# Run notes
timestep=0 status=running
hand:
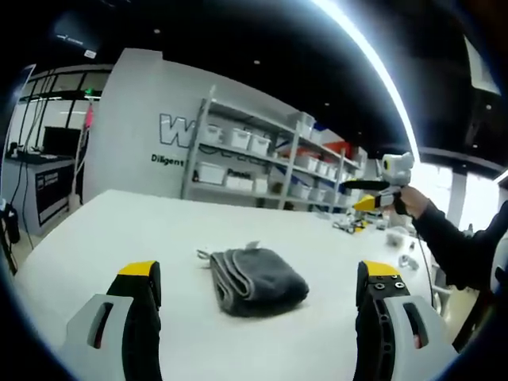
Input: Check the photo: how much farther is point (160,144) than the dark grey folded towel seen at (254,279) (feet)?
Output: 6.3 feet
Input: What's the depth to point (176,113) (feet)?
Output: 7.3 feet
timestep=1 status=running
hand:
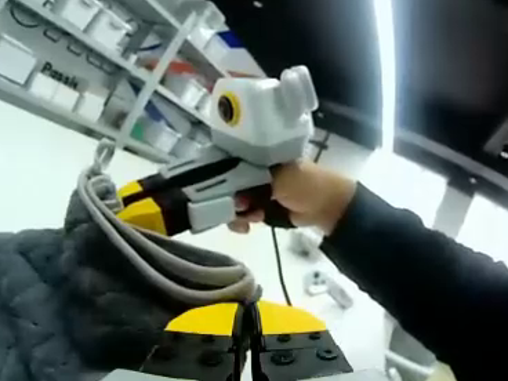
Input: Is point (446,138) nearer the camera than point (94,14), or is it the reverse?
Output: point (94,14)
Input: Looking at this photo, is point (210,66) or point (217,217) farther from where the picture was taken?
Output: point (210,66)
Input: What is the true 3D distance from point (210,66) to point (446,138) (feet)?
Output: 13.2 feet
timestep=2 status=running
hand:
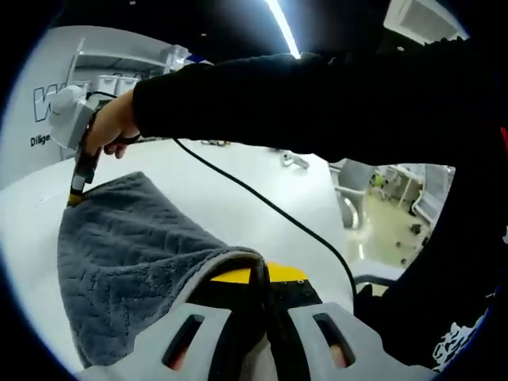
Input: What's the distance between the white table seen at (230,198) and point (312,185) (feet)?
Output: 0.9 feet
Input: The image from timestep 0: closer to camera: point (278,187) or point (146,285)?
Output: point (146,285)
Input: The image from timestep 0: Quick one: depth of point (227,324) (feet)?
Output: 0.7 feet
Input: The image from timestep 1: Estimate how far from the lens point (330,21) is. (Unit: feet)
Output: 9.3 feet
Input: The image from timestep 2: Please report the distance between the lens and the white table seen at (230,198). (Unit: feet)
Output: 1.1 feet
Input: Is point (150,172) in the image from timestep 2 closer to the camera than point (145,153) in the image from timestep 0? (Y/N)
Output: Y
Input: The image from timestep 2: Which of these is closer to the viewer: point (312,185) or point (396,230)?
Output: point (312,185)
